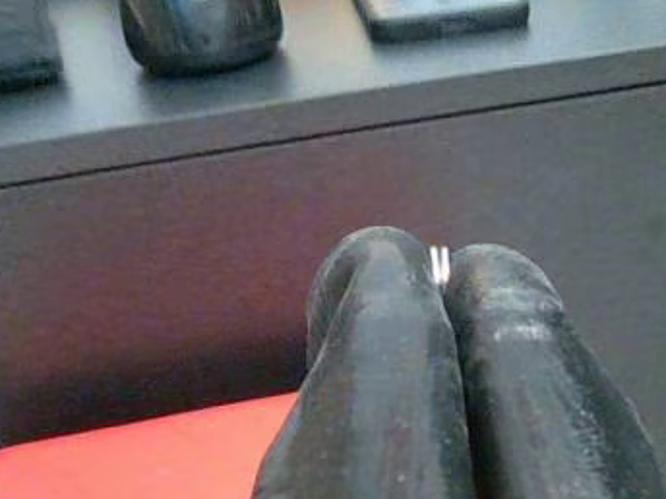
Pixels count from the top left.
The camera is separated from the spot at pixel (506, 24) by 36.3 centimetres.
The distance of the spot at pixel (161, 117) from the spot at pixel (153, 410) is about 14.3 centimetres.
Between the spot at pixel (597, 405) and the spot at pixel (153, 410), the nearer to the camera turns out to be the spot at pixel (597, 405).
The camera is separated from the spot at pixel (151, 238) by 33.6 centimetres.
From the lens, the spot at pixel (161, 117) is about 31.7 centimetres away.
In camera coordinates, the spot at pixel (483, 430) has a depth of 6.1 centimetres.
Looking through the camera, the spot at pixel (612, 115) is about 33.1 centimetres away.
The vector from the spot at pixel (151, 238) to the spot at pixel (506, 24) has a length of 18.9 centimetres.
